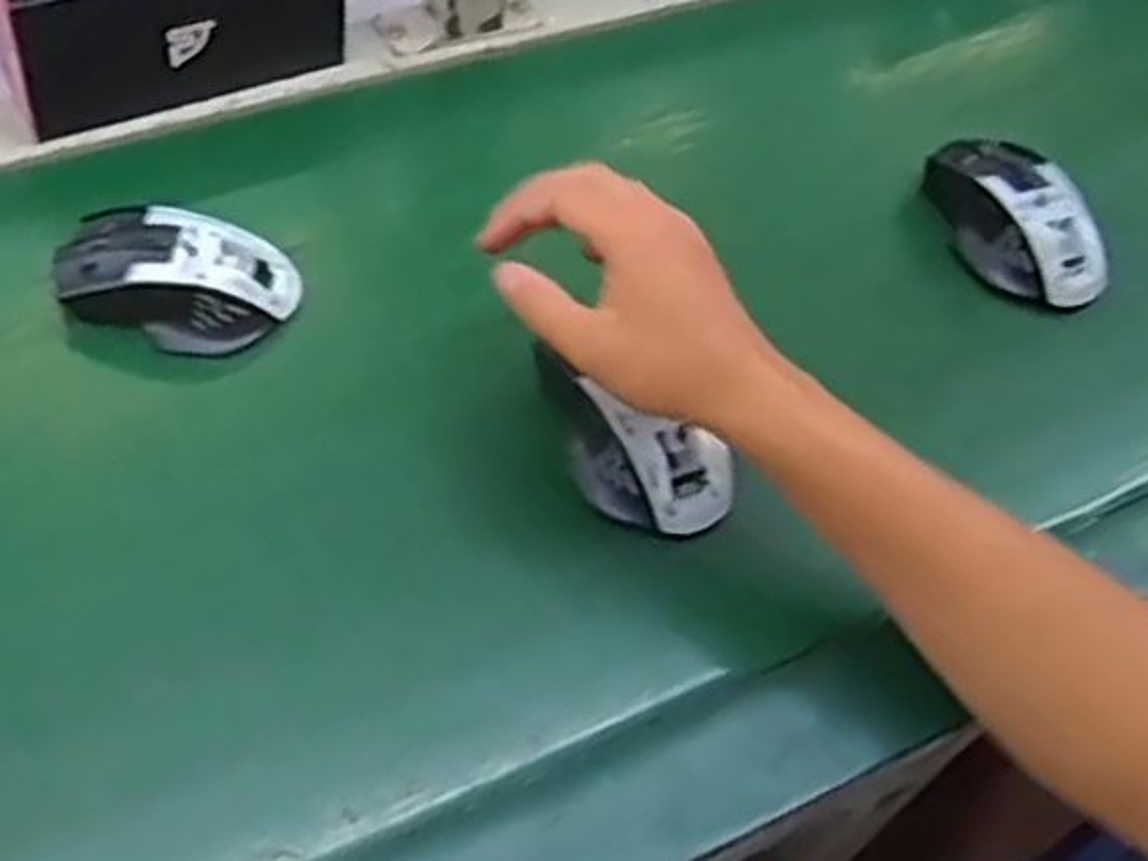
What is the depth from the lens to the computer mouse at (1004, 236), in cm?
68.9
